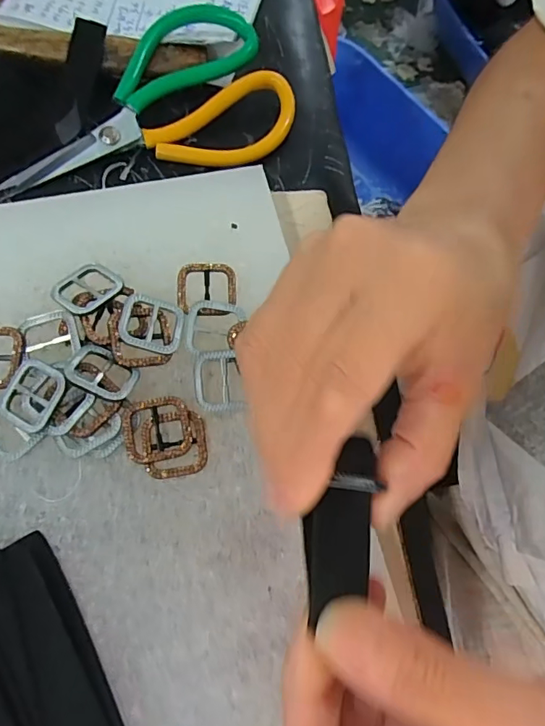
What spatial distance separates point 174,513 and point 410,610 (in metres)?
0.116

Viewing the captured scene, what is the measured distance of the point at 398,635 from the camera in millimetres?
131

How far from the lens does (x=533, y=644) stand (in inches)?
12.40

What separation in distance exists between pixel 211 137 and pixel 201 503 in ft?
0.777

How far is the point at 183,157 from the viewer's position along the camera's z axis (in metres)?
0.311

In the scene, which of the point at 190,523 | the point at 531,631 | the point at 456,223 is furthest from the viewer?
the point at 531,631

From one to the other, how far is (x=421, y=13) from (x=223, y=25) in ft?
5.069

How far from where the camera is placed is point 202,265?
24.1 centimetres

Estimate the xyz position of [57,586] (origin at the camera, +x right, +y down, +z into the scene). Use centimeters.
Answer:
(-8.6, 8.9, 19.3)

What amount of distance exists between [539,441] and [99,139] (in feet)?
1.029

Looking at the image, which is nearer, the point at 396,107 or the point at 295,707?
the point at 295,707

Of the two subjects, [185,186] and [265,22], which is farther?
[265,22]

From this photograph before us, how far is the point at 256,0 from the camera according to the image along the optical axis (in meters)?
0.365

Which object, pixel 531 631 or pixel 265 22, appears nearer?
pixel 531 631

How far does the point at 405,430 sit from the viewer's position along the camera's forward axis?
0.507 feet

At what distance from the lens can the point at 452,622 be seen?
325 millimetres

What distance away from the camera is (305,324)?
14.0 centimetres

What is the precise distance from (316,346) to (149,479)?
11.4cm

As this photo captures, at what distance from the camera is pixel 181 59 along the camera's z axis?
1.059ft

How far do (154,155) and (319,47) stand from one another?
0.166 metres

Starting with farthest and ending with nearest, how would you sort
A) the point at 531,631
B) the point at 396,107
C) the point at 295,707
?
the point at 396,107 > the point at 531,631 > the point at 295,707

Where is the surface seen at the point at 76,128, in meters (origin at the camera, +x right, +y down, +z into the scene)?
(-0.126, -0.151, 0.312)

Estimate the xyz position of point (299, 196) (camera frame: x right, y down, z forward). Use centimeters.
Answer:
(1.6, -9.9, 28.7)
